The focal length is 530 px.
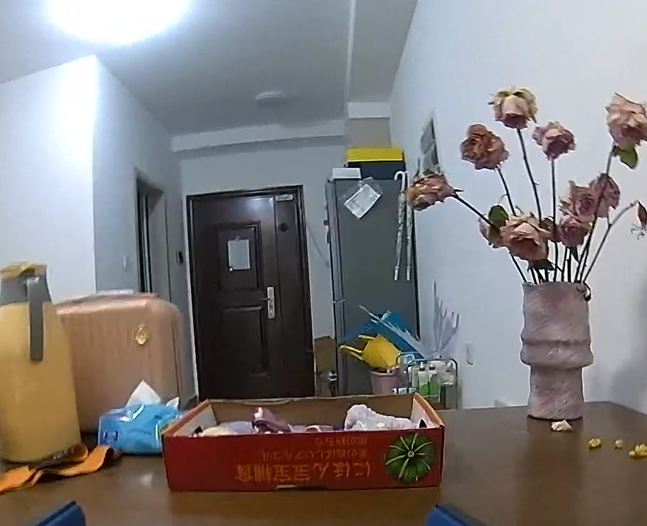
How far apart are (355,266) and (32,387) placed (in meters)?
2.799

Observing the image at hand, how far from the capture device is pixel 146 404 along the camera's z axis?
2.457 feet

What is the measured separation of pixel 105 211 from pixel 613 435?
3.111 m

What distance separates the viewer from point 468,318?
220.1 cm

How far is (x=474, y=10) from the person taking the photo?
1701 mm

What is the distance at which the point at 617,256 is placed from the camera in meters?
0.975

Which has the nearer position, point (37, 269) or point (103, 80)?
point (37, 269)

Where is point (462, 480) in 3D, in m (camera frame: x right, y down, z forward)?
(0.167, 0.243, 0.559)

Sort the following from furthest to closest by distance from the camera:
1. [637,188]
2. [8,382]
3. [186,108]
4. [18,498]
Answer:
[186,108] > [637,188] > [8,382] > [18,498]

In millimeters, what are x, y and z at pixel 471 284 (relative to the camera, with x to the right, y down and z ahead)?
(619, 72, 2159)

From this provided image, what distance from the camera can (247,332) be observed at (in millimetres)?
5015

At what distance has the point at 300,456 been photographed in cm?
54.9

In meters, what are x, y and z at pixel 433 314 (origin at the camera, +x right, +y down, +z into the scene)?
(0.621, 0.275, 2.919)

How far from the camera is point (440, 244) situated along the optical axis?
270.6 cm

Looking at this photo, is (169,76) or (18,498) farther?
(169,76)

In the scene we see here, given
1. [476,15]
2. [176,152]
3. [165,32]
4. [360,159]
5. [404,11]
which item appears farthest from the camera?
[176,152]

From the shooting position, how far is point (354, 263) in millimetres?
3403

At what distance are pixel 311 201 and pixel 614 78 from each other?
4296 mm

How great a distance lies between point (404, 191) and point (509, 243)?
2.724m

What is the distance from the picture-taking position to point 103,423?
716 mm

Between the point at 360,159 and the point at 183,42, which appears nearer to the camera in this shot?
the point at 183,42

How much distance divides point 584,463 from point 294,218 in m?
4.634

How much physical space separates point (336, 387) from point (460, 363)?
1.655 metres
